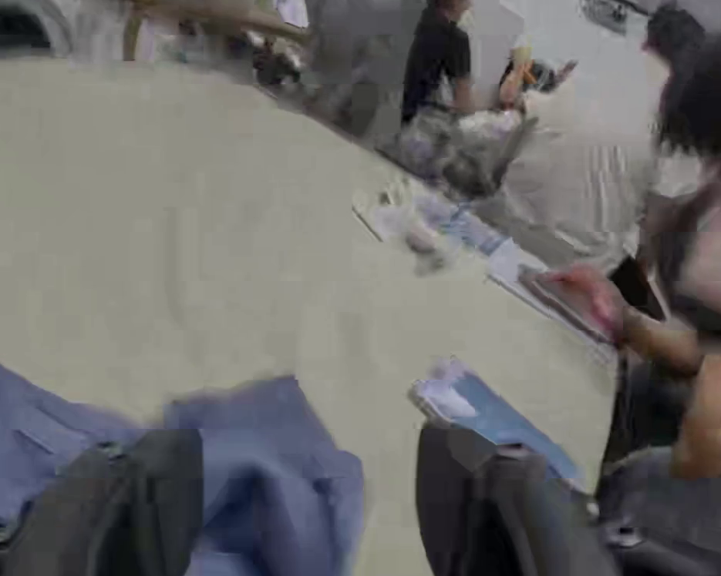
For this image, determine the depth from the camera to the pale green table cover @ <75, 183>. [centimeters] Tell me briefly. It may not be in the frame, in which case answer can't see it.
Looks like 37.5 centimeters.
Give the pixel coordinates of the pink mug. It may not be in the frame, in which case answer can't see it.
can't see it
